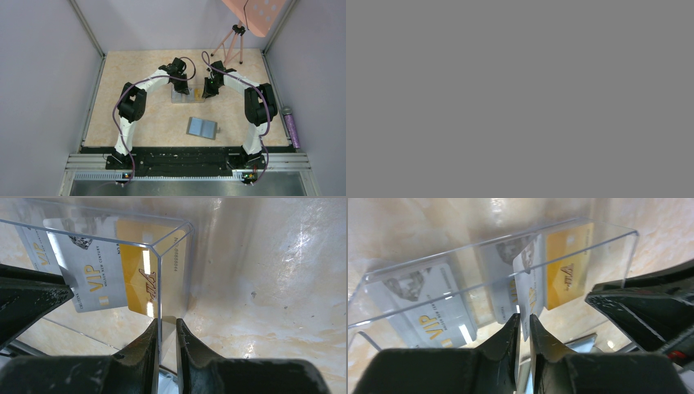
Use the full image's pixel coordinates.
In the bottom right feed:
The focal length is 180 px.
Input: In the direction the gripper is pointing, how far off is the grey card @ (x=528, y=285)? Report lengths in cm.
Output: 1.7
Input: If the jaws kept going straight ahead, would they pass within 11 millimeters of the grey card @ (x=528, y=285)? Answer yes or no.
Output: No
